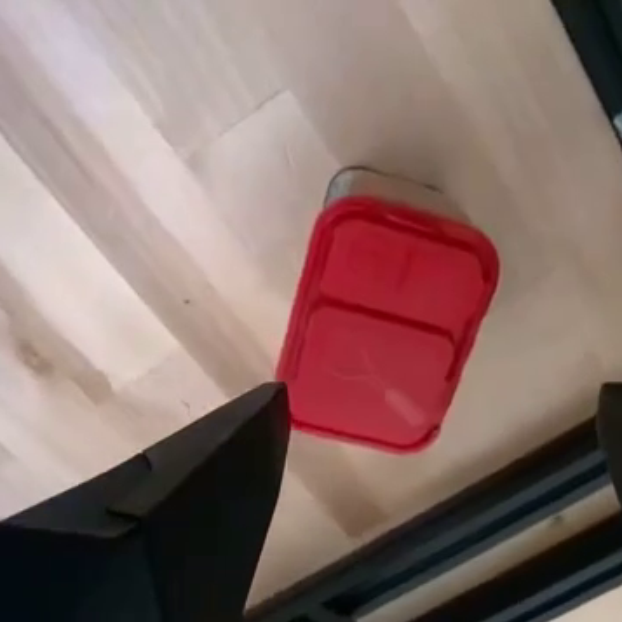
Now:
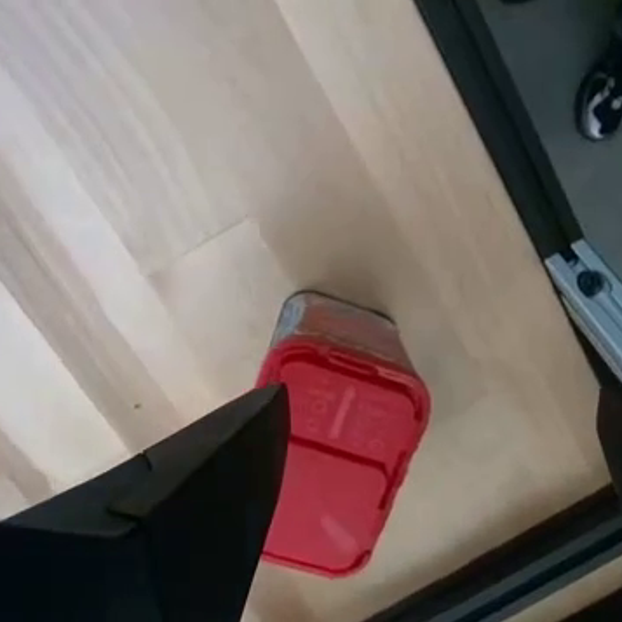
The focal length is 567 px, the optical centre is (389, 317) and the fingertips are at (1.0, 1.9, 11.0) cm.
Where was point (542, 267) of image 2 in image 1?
[610, 126]
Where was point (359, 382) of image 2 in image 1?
[420, 240]
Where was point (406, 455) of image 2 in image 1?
[474, 322]
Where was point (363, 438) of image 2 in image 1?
[426, 302]
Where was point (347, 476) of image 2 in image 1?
[411, 345]
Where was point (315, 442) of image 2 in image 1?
[373, 310]
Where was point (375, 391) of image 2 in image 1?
[438, 249]
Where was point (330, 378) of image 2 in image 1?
[387, 238]
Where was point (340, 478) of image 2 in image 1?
[403, 347]
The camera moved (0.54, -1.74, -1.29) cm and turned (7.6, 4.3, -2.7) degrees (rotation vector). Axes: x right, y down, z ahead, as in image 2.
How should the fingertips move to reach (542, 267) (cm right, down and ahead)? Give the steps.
Match in image 1: (610, 126)
Lens distortion: small
Without the rotation = (610, 126) rotated by (-7.6, -4.3, 2.7) degrees = (562, 219)
Parallax in y = 219 - 267 = -48 px
Pixels from centre = 219 - 317 = -98 px
Depth = (focal length * move down - pixels from centre * move ahead) / parallax = (567 * (-1.74) - (-98) * (-1.29)) / (-48) = (-986.58 - 126.42) / (-48) = -1113 / (-48) = 23.2 cm
Right of the camera = (x - centre x) * depth / focal length = (542 - 389) * 23.2 / 567 = 6.3 cm
Down from the camera = (y - centre y) * depth / focal length = (267 - 317) * 23.2 / 567 = -2.0 cm
Offset = (right, down, depth) - fingertips = (6.3, -2.0, 23.2) - (1.0, 1.9, 11.0) = (5.3, -3.9, 12.2) cm
Between the fingers? no
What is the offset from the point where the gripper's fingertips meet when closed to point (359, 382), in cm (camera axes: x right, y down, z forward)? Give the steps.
Match in image 1: (420, 240)
Lens distortion: small
Without the rotation = (420, 240) rotated by (-7.6, -4.3, 2.7) degrees = (379, 316)
Parallax in y = 316 - 382 = -66 px
Pixels from centre = 316 - 317 = -1 px
Depth = (focal length * move down - pixels from centre * move ahead) / parallax = (567 * (-1.74) - (-1) * (-1.29)) / (-66) = (-986.58 - 1.29) / (-66) = -987.87 / (-66) = 15.0 cm
Right of the camera = (x - centre x) * depth / focal length = (359 - 389) * 15.0 / 567 = -0.8 cm
Down from the camera = (y - centre y) * depth / focal length = (382 - 317) * 15.0 / 567 = 1.7 cm
Offset = (right, down, depth) - fingertips = (-0.8, 1.7, 15.0) - (1.0, 1.9, 11.0) = (-1.8, -0.2, 4.0) cm
Between the fingers? no
